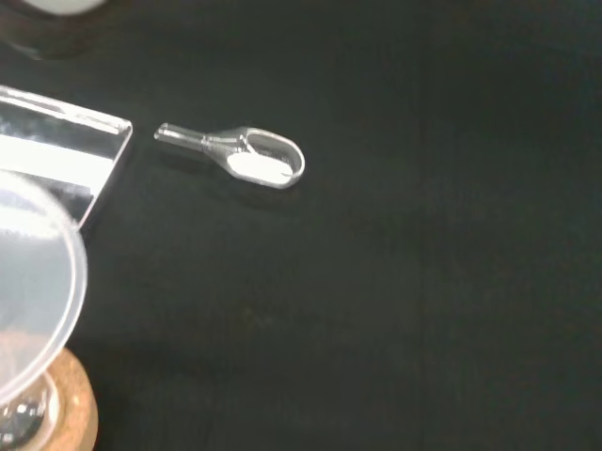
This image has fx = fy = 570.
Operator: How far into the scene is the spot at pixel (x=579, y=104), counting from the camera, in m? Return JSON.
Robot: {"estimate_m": 0.529}
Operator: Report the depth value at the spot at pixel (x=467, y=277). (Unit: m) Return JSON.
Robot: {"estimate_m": 0.398}
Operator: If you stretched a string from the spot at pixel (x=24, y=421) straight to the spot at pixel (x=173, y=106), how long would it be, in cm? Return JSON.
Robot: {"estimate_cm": 24.7}
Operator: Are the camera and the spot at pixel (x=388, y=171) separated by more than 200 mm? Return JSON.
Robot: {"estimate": true}
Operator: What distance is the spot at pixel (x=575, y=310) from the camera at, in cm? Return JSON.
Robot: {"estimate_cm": 39.9}
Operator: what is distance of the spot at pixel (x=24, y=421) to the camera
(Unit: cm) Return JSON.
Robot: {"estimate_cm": 27.0}
